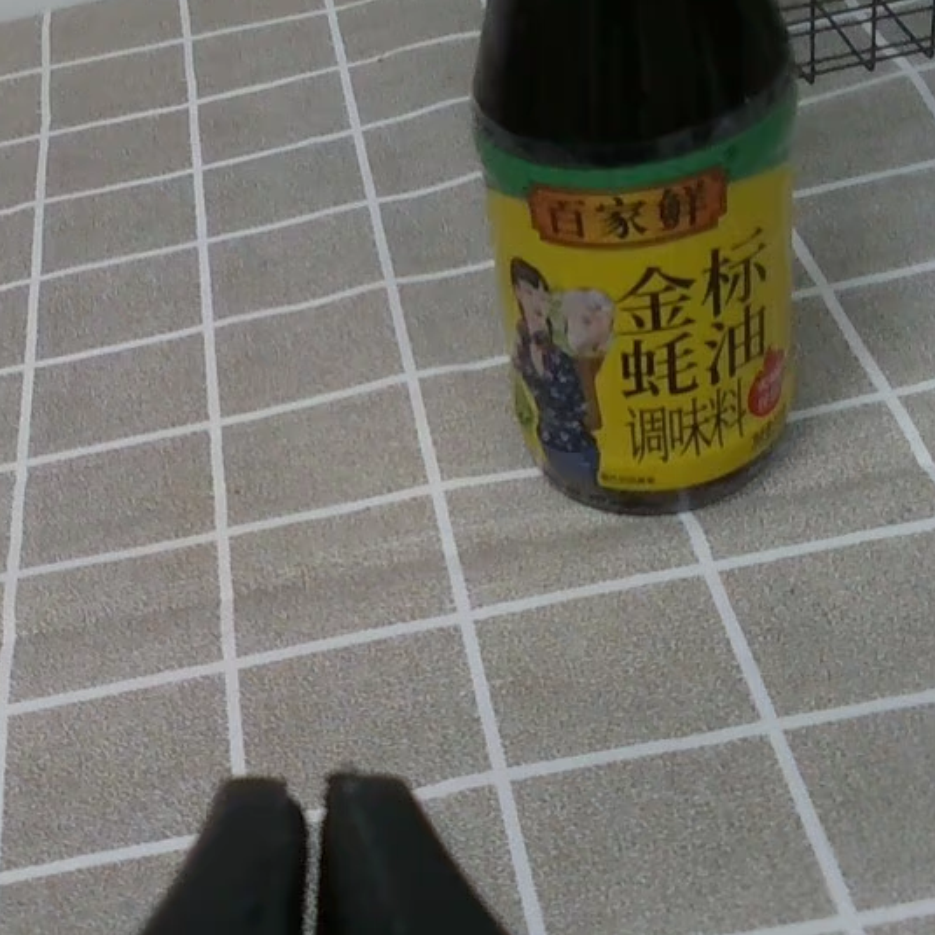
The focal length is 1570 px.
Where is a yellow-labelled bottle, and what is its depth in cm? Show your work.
Position in the image: (631, 76)
Endpoints: (486, 181), (789, 181)
Apparent span = 789 - 486 = 303 px
True span ≈ 5.3 cm
Distance from the camera = focal length · true span / apparent span = 1570 · 5.3 / 303 = 27.5 cm
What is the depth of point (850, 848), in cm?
25.9
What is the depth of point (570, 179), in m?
0.277
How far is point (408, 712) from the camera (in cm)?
29.9
